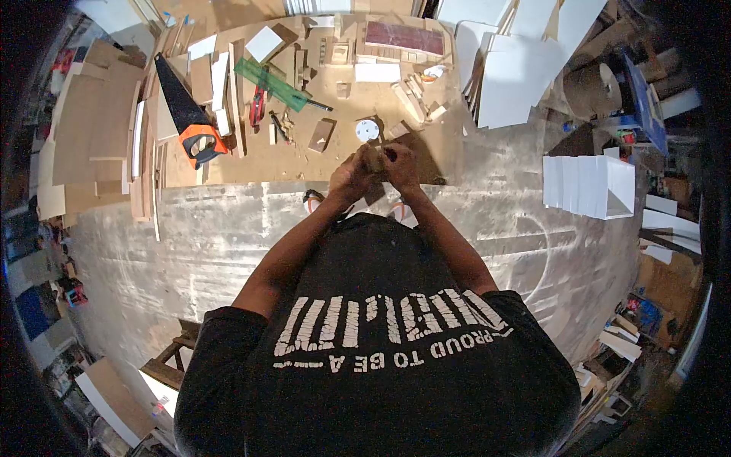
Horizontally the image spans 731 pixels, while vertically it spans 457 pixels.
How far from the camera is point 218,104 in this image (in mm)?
484

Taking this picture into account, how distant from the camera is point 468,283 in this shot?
322 millimetres

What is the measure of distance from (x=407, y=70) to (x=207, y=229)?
1594 mm

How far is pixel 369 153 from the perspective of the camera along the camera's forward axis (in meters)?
0.539

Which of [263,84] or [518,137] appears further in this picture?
[518,137]

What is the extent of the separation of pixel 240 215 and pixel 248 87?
110.0 cm

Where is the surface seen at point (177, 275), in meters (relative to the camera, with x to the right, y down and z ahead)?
(-1.694, 0.489, 1.605)

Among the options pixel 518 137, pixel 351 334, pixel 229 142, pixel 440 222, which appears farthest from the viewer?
pixel 518 137

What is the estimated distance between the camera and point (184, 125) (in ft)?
1.594

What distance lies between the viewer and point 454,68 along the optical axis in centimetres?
53.7

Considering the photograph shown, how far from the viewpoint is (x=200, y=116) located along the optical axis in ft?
1.646

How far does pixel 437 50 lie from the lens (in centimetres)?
50.0

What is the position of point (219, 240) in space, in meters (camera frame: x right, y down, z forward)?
(-1.023, 0.131, 1.446)

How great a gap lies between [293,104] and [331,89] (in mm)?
108

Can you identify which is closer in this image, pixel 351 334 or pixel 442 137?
pixel 351 334

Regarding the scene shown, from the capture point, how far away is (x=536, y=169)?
1506 millimetres

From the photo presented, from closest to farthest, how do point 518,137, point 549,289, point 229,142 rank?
point 229,142 → point 518,137 → point 549,289

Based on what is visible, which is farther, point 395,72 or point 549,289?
point 549,289

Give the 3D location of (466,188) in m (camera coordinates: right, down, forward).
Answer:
(0.678, -0.220, 1.416)

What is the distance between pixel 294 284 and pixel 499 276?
1.750 meters

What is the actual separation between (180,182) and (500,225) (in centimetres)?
183.5

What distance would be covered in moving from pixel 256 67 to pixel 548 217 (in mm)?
2099

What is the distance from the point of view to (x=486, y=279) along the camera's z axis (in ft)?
1.138
